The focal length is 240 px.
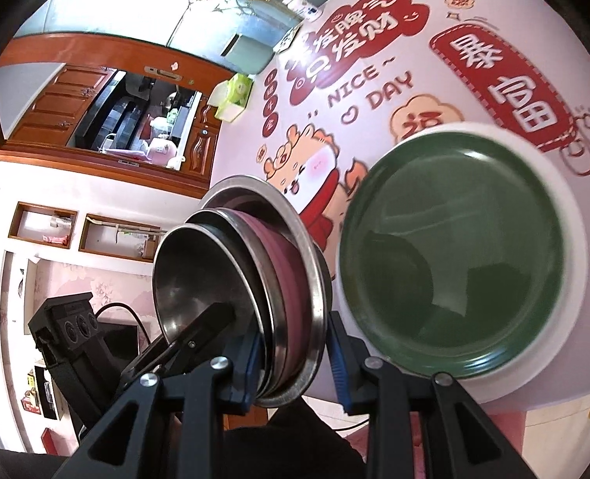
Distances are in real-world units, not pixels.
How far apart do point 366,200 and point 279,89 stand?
42.2 cm

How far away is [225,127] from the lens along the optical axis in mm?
701

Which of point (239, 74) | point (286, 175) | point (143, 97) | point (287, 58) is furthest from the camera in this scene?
point (143, 97)

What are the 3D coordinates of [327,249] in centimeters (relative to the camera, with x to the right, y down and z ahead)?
(3.8, 1.1, 27.1)

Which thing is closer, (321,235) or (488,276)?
(488,276)

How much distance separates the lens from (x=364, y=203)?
191 millimetres

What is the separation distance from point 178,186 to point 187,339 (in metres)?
1.382

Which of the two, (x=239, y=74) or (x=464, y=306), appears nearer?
(x=464, y=306)

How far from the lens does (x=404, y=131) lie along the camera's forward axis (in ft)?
0.706

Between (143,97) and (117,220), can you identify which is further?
(143,97)

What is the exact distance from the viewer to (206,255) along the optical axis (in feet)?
0.531

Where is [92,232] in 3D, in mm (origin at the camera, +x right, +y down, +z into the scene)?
(-1466, -81, 1266)

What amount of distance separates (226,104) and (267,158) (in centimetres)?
31.0

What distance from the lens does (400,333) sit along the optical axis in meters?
0.163

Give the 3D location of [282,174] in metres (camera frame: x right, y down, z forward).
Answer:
(-0.020, -0.106, 0.375)

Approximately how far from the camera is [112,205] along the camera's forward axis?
4.404 feet

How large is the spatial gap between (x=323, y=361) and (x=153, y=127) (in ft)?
6.227

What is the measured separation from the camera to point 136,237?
1.482 meters

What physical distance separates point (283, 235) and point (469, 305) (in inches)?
5.53

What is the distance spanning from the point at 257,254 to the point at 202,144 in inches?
68.21

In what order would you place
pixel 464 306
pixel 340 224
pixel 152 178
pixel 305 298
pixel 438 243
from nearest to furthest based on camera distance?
1. pixel 305 298
2. pixel 464 306
3. pixel 438 243
4. pixel 340 224
5. pixel 152 178

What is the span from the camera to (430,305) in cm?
15.7

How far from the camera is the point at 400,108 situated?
8.72 inches
